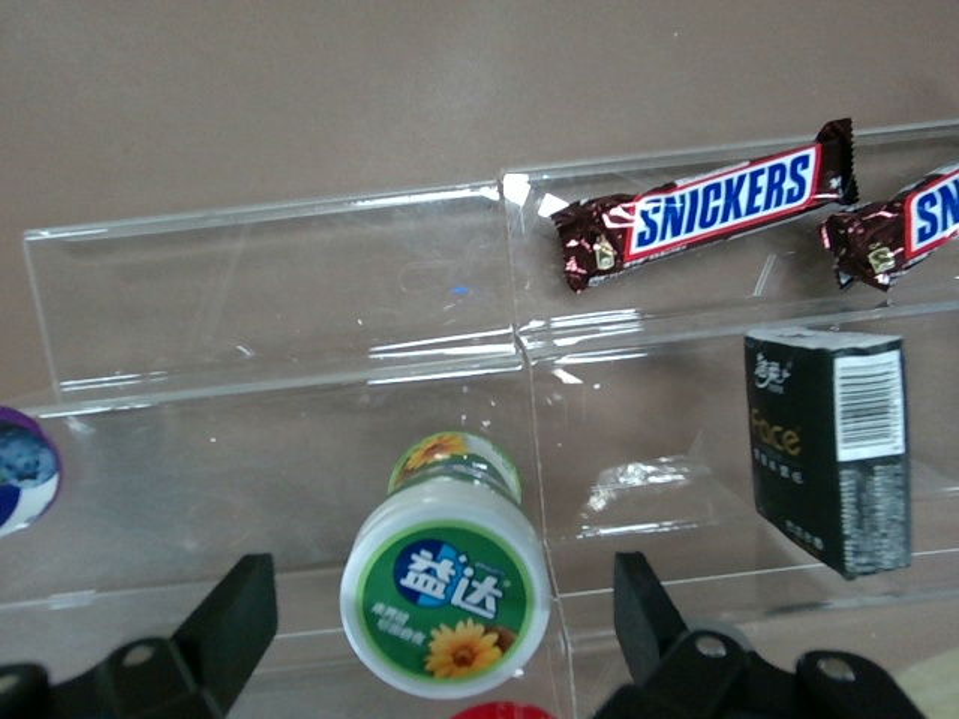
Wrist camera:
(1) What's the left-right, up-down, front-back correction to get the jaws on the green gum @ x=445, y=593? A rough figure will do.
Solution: left: 0 centimeters, down: 0 centimeters, back: 1 centimeter
